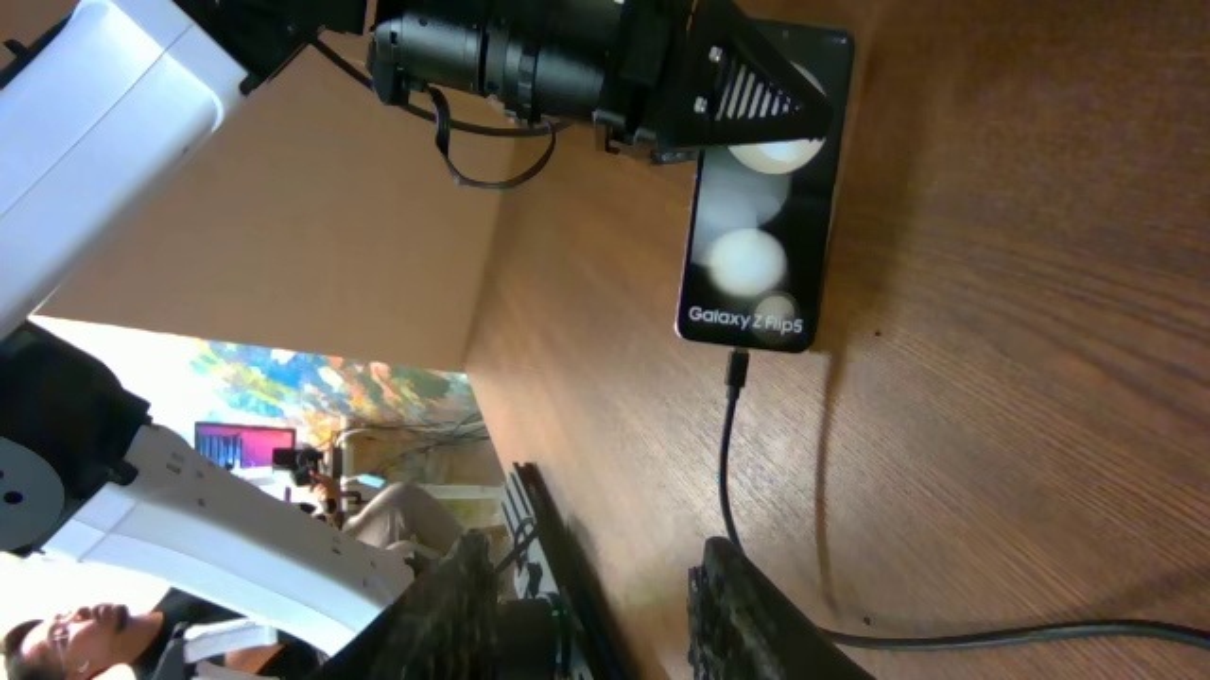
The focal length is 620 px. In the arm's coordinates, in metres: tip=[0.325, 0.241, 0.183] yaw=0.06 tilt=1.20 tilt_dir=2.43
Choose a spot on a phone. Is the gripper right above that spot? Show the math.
Phone: pixel (766, 182)
Spot straight below the gripper: (1178, 544)
Offset right in the picture ≈ -0.107 m
Offset up in the picture ≈ 0.164 m
Picture right, in the arm's axes = (cos(yaw), sin(yaw)) = (cos(0.06), sin(0.06)) = (0.998, 0.060)
Picture up, in the arm's axes = (-sin(yaw), cos(yaw)) = (-0.060, 0.998)
Move = offset right × picture right + offset up × picture up = -0.107 × (0.998, 0.060) + 0.164 × (-0.060, 0.998) = (-0.117, 0.157) m
Goal = tip + move = (0.325, 0.241) + (-0.117, 0.157) = (0.208, 0.398) m
Distance to move = √((-0.117)² + 0.157²) = 0.196 m
Lined up (within 0.02 m)? 0.196 ≥ 0.02, so no
